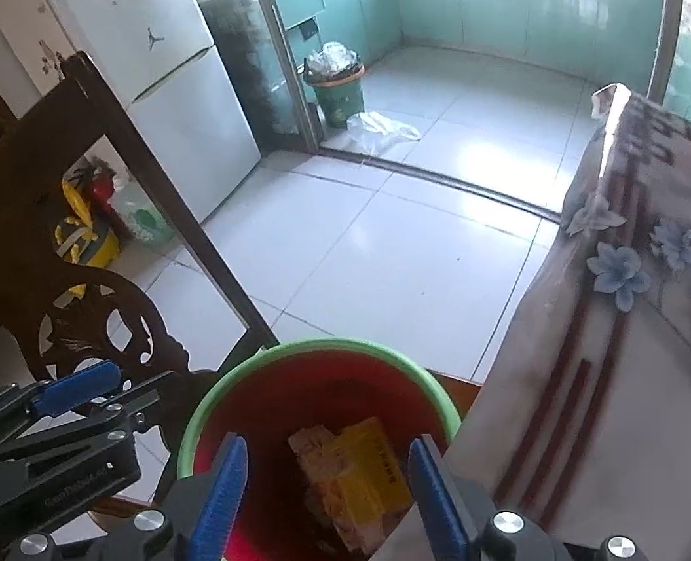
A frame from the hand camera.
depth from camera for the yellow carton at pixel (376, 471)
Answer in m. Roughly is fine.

Approx. 0.41 m.

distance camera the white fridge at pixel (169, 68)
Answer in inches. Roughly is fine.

Approx. 46 in.

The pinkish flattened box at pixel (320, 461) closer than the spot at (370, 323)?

Yes.

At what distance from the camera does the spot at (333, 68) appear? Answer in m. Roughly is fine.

Approx. 1.60 m.

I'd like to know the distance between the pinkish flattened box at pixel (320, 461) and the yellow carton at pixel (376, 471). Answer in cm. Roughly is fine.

Approx. 7 cm.

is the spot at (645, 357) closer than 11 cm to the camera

No.

